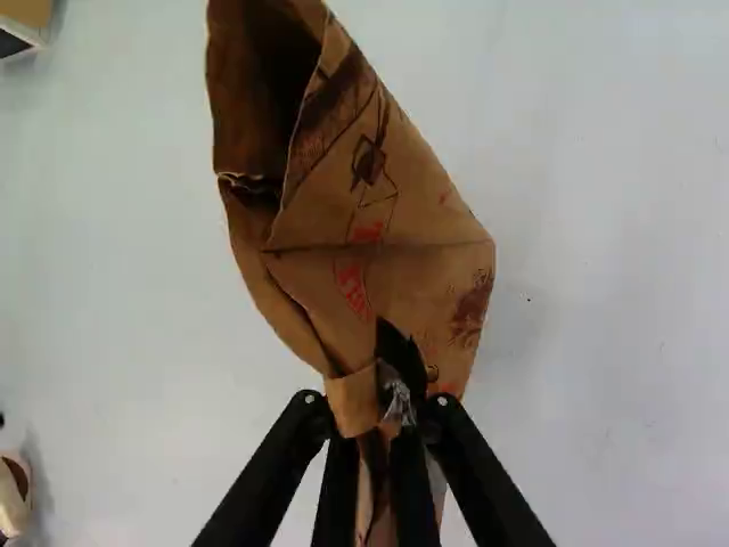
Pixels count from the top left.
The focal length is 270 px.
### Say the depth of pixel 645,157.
47.1cm.

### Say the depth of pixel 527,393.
51.4cm.

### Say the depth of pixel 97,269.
83.8cm.

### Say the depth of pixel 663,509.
45.7cm.

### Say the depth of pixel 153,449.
76.9cm.

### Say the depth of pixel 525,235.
52.2cm.

